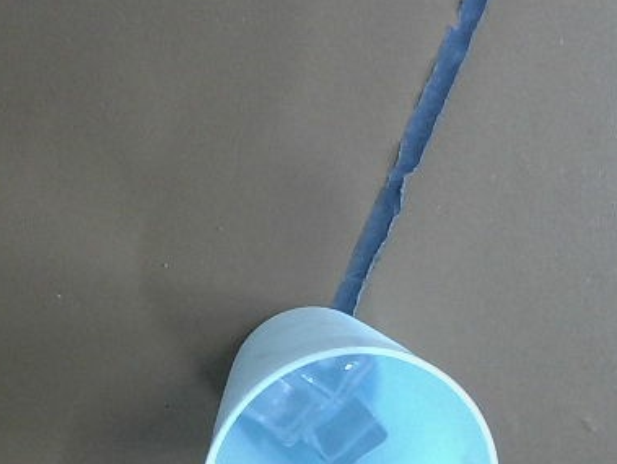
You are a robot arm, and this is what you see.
Say the depth of the spot at pixel (132,456). In cm, please. A rough figure will do.
27
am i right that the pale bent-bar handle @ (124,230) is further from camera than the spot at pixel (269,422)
can't see any pale bent-bar handle
Point to the cup, then give the depth in cm.
(445,453), 23 centimeters
